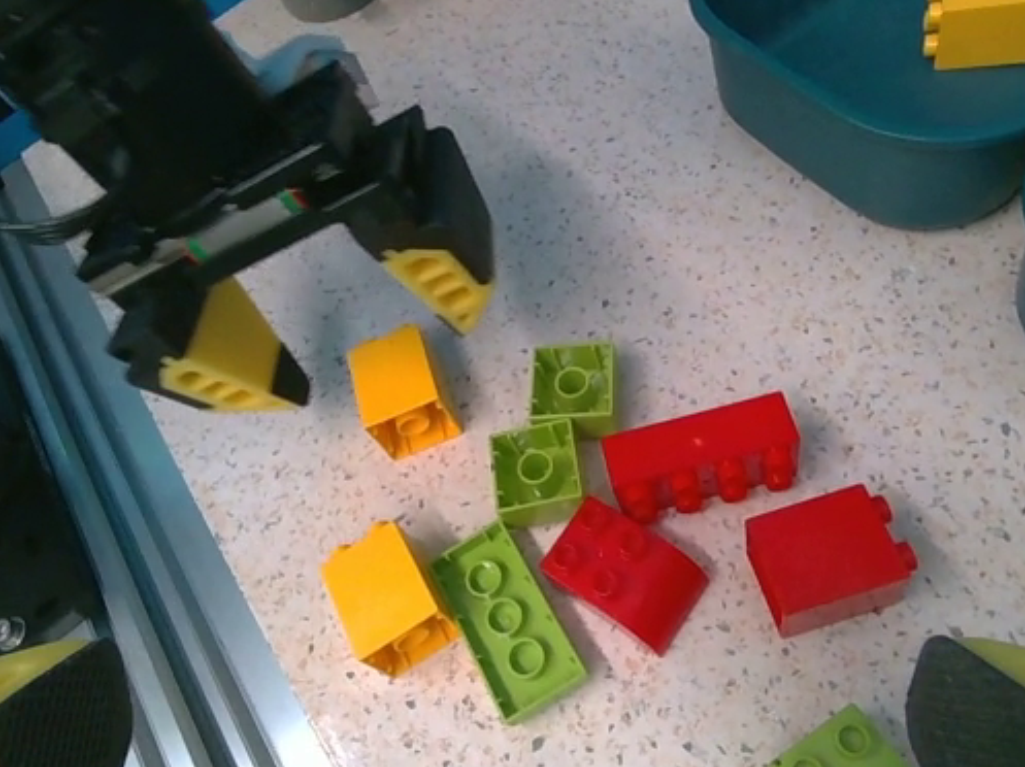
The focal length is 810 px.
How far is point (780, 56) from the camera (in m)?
0.385
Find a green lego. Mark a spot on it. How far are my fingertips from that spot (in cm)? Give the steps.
Where the fingertips would meet: pixel (518, 681), depth: about 9.3 cm
Green lego: pixel (528, 660), depth: about 27.1 cm
Ahead = object depth - fingertip depth = 27.1 - 9.3 = 17.8 cm
Right of the fingertips: about 0.6 cm
Down from the fingertips: about 5.9 cm
Distance = sqrt(ahead^2 + right^2 + down^2) = sqrt(17.8^2 + 0.6^2 + 5.9^2) = 18.8 cm
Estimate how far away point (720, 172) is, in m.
0.364
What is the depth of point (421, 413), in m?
0.316
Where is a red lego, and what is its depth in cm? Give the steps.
Pixel: (607, 559)
Opposite edges: (564, 531), (687, 614)
Size in the image = sqrt((687 - 564)^2 + (614 - 531)^2) = 148 px
Actual size: about 4.9 cm
Distance = focal length * actual size / size in the image = 810 * 4.9 / 148 = 26.8 cm
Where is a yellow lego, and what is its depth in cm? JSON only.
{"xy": [986, 7], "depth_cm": 32.5}
